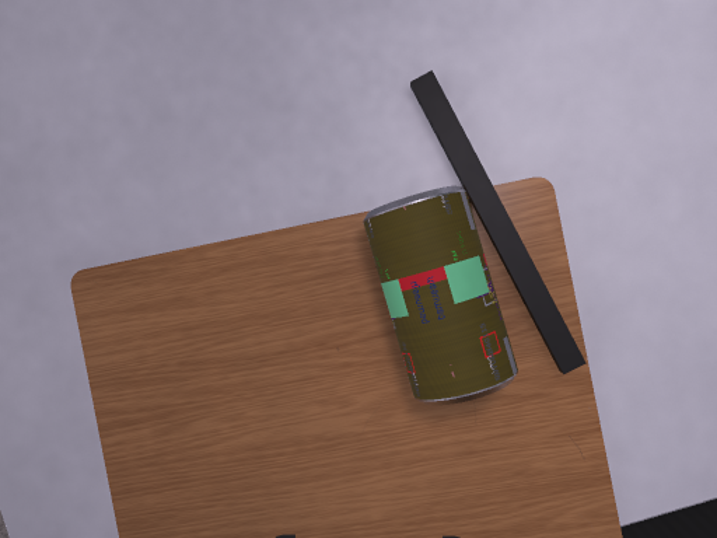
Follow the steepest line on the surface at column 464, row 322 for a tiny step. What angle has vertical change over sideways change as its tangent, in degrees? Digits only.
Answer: 14
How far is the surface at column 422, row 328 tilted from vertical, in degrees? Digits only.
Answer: 61
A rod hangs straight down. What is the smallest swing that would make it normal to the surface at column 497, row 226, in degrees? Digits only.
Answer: 1
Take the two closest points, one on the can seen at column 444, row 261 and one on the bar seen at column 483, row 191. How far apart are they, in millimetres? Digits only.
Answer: 10
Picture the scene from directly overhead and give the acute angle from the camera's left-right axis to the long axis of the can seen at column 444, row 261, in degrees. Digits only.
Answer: 74
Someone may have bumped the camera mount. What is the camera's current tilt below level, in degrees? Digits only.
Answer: 85
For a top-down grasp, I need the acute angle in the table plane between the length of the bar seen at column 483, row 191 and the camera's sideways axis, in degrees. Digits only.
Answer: 63
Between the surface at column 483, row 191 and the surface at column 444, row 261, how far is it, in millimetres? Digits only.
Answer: 76
